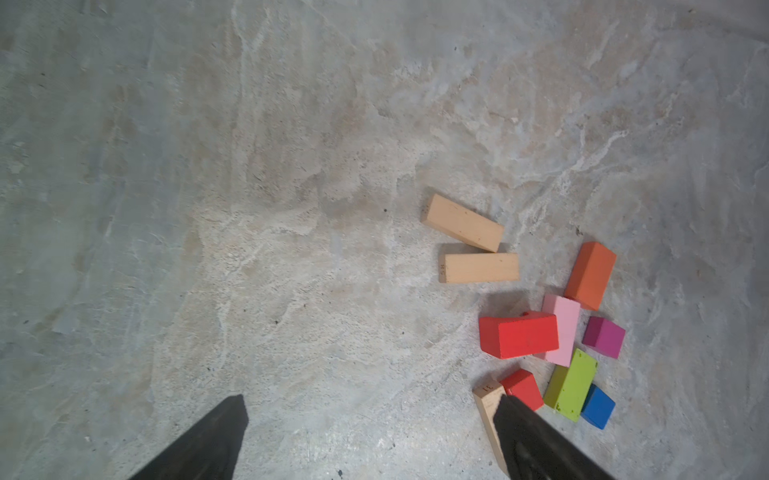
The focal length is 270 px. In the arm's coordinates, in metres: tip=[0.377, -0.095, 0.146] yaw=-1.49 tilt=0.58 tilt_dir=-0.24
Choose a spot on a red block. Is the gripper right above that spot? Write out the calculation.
Red block: pixel (524, 335)
Going straight down, the gripper lands at: (337, 332)
Offset right in the picture ≈ 0.159 m
Offset up in the picture ≈ -0.005 m
Picture right, in the arm's axes = (cos(yaw), sin(yaw)) = (cos(-1.49), sin(-1.49)) = (0.081, -0.997)
Picture up, in the arm's axes = (-sin(yaw), cos(yaw)) = (0.997, 0.081)
Move = offset right × picture right + offset up × picture up = 0.159 × (0.081, -0.997) + (-0.005) × (0.997, 0.081) = (0.008, -0.159) m
New position = tip + move = (0.377, -0.095) + (0.008, -0.159) = (0.385, -0.254) m
Length of the move = √(0.008² + (-0.159)²) = 0.159 m
Lined up (within 0.02 m)? 0.159 ≥ 0.02, so no
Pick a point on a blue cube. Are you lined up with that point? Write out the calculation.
Blue cube: pixel (599, 405)
Going straight down, the gripper lands at: (337, 332)
Offset right in the picture ≈ 0.256 m
Offset up in the picture ≈ -0.075 m
Picture right, in the arm's axes = (cos(yaw), sin(yaw)) = (cos(-1.49), sin(-1.49)) = (0.081, -0.997)
Picture up, in the arm's axes = (-sin(yaw), cos(yaw)) = (0.997, 0.081)
Move = offset right × picture right + offset up × picture up = 0.256 × (0.081, -0.997) + (-0.075) × (0.997, 0.081) = (-0.054, -0.261) m
New position = tip + move = (0.377, -0.095) + (-0.054, -0.261) = (0.323, -0.356) m
Length of the move = √((-0.054)² + (-0.261)²) = 0.267 m
Lined up (within 0.02 m)? 0.267 ≥ 0.02, so no
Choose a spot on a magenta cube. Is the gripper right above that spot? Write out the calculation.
Magenta cube: pixel (604, 334)
Going straight down, the gripper lands at: (337, 332)
Offset right in the picture ≈ 0.264 m
Offset up in the picture ≈ -0.010 m
Picture right, in the arm's axes = (cos(yaw), sin(yaw)) = (cos(-1.49), sin(-1.49)) = (0.081, -0.997)
Picture up, in the arm's axes = (-sin(yaw), cos(yaw)) = (0.997, 0.081)
Move = offset right × picture right + offset up × picture up = 0.264 × (0.081, -0.997) + (-0.010) × (0.997, 0.081) = (0.011, -0.264) m
New position = tip + move = (0.377, -0.095) + (0.011, -0.264) = (0.388, -0.359) m
Length of the move = √(0.011² + (-0.264)²) = 0.264 m
Lined up (within 0.02 m)? 0.264 ≥ 0.02, so no
